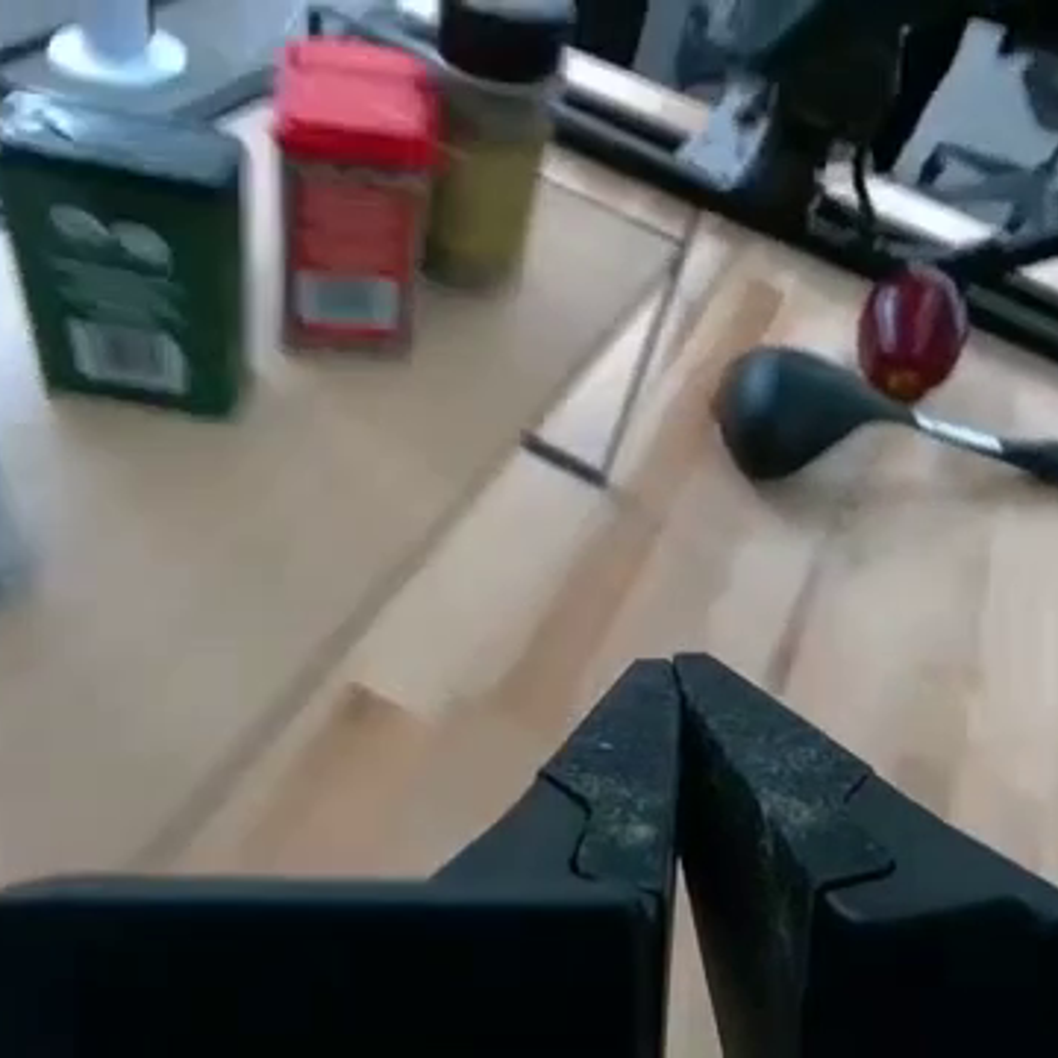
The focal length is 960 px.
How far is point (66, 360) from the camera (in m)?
0.274
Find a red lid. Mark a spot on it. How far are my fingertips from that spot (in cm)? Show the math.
Where the fingertips would meet: at (662, 703), depth ≈ 11.0 cm
Red lid: at (354, 107), depth ≈ 27.4 cm
Forward = object depth − fingertip depth = 27.4 − 11.0 = 16.4 cm
Right of the fingertips ≈ -7.4 cm
Down from the fingertips ≈ -14.3 cm
Distance = √(forward² + right² + down²) = √(16.4² + (-7.4)² + (-14.3)²) = 23.0 cm
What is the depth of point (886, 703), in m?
0.468
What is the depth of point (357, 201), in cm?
28.2
